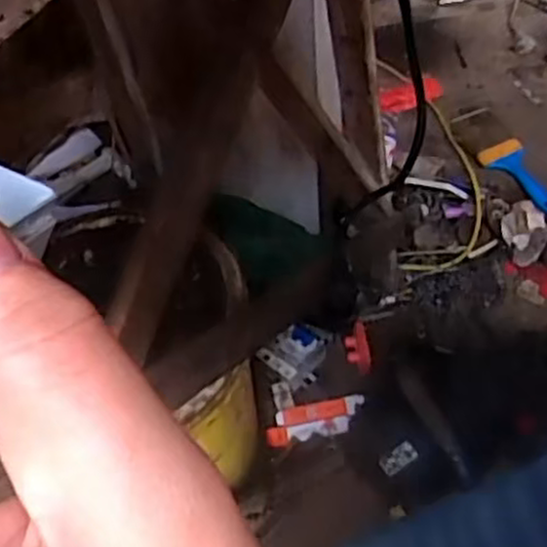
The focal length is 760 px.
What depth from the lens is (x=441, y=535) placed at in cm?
62.4

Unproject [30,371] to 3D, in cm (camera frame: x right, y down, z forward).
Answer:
(-3.8, 1.5, 12.0)

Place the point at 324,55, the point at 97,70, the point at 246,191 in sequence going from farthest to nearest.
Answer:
the point at 246,191 > the point at 97,70 > the point at 324,55

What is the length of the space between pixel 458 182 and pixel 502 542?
68.4cm

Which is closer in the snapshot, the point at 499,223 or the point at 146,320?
the point at 146,320

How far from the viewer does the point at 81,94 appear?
1.034 meters

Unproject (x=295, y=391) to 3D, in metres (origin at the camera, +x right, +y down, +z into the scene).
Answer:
(0.030, 0.158, 1.021)

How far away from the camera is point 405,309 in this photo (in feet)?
3.568

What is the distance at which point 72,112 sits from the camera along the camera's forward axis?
3.507ft

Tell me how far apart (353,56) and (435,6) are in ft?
2.330

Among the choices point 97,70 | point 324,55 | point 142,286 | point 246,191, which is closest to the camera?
point 142,286

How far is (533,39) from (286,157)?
1.825ft

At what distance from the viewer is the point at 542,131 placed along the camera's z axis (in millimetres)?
1170

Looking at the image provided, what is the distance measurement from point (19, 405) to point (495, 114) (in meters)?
1.185

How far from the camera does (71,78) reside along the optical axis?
1007mm

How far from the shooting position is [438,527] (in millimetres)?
636

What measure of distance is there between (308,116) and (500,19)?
680mm

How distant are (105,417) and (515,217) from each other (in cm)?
107.8

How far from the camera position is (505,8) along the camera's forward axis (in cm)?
134.7

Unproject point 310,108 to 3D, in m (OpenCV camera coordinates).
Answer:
(0.041, -0.183, 0.832)

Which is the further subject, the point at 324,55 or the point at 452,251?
the point at 452,251

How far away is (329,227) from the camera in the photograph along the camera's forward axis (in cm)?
106.4
